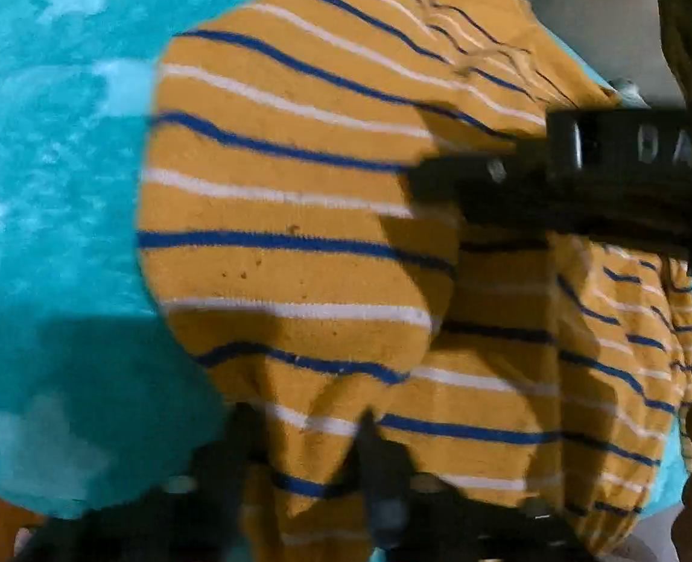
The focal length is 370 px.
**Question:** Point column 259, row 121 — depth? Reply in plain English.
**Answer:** Its depth is about 5.1 inches.

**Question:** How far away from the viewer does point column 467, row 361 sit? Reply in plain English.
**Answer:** It's about 5.8 inches away.

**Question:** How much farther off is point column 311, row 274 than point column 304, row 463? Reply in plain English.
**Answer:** About 0.8 inches further away.

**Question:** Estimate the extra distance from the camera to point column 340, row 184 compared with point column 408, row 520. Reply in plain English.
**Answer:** About 2.6 inches further away.

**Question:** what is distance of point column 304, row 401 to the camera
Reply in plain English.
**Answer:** That's 4.5 inches.

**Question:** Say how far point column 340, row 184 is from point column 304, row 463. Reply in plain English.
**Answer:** 3.9 inches

